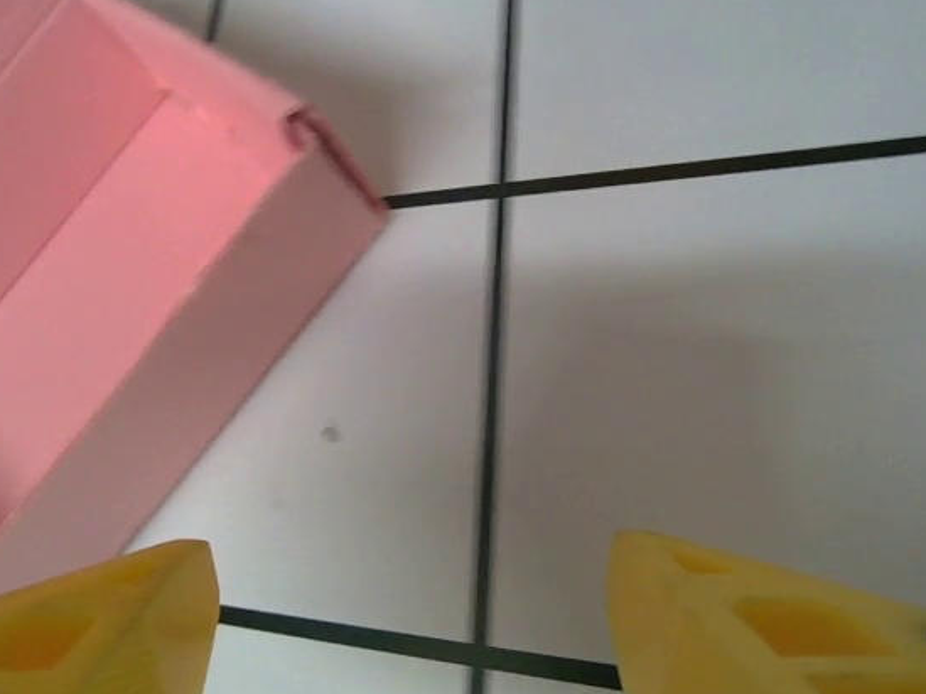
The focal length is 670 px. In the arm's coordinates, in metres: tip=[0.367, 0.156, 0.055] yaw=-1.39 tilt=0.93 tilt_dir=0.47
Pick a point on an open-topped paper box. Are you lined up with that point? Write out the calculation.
Open-topped paper box: at (103, 222)
Where the gripper would land if lowered vertically: (489, 584)
Gap right in the image ≈ -0.114 m
Gap up in the image ≈ 0.108 m
Image right, in the arm's axes = (cos(yaw), sin(yaw)) = (cos(-1.39), sin(-1.39)) = (0.180, -0.984)
Image up, in the arm's axes = (-sin(yaw), cos(yaw)) = (0.984, 0.180)
Move = gap right · image right + gap up · image up = -0.114 · (0.180, -0.984) + 0.108 · (0.984, 0.180) = (0.086, 0.132) m
New position = tip + move = (0.367, 0.156) + (0.086, 0.132) = (0.453, 0.288) m
Length of the move = √(0.086² + 0.132²) = 0.158 m
Lined up (within 0.02 m)? 0.158 ≥ 0.02, so no
